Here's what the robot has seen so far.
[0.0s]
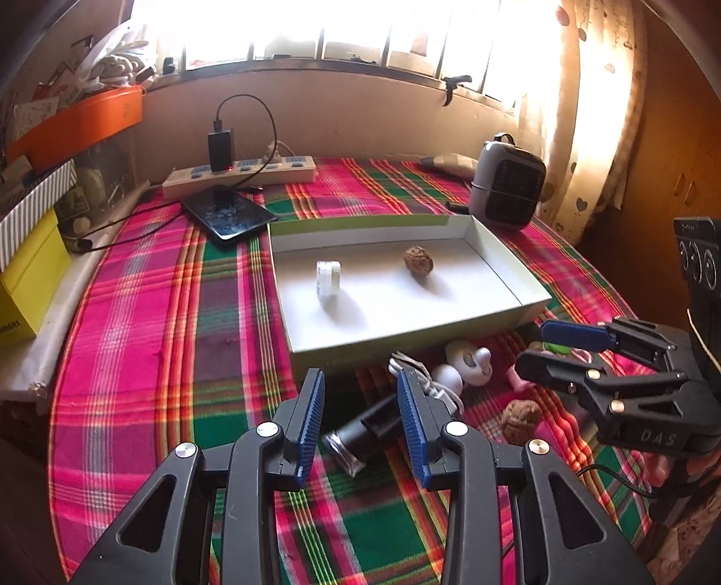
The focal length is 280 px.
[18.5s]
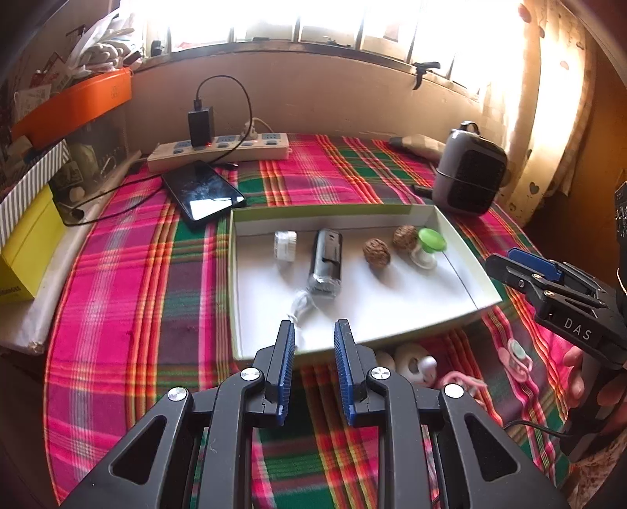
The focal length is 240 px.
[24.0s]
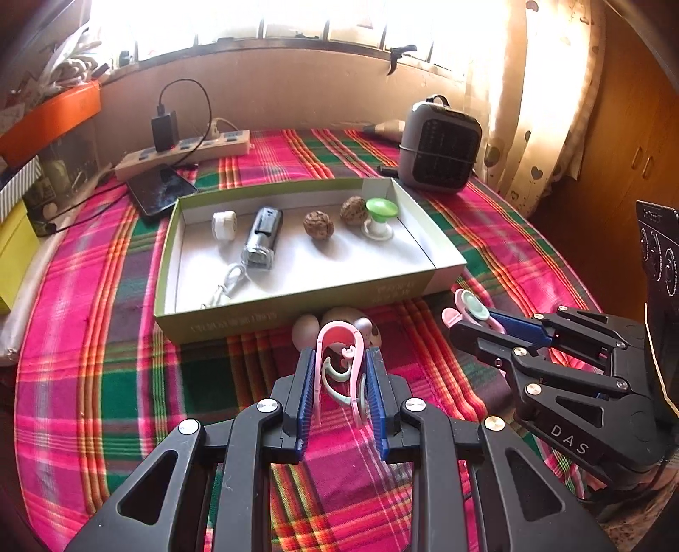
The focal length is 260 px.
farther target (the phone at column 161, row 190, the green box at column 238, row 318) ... phone
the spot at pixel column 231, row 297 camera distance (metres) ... 0.191
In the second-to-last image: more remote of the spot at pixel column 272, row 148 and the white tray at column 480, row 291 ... spot at pixel column 272, row 148
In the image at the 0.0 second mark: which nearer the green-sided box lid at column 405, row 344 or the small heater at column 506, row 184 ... green-sided box lid
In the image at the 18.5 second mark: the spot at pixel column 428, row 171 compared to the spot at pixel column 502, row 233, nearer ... spot at pixel column 502, row 233
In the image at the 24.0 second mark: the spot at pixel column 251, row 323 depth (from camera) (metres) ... 0.166
